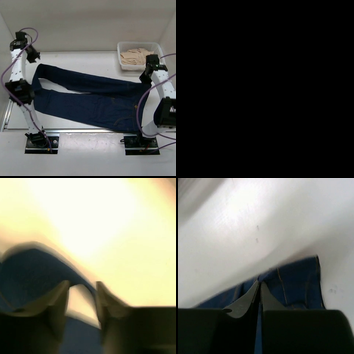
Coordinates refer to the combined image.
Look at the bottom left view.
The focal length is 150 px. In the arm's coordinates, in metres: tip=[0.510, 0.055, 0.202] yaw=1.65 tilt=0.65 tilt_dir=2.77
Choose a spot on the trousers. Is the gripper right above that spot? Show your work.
Trousers: pixel (27, 274)
Spot straight below the gripper: (58, 250)
Offset right in the image ≈ -0.071 m
Offset up in the image ≈ -0.047 m
Image right, in the arm's axes = (cos(yaw), sin(yaw)) = (cos(1.65), sin(1.65)) = (-0.079, 0.997)
Image up, in the arm's axes = (-sin(yaw), cos(yaw)) = (-0.997, -0.079)
Move = offset right × image right + offset up × image up = -0.071 × (-0.079, 0.997) + (-0.047) × (-0.997, -0.079) = (0.052, -0.067) m
Goal = tip + move = (0.510, 0.055) + (0.052, -0.067) = (0.562, -0.012) m
Length of the move = √(0.052² + (-0.067)²) = 0.085 m
Lined up (within 0.02 m)? 0.085 ≥ 0.02, so no
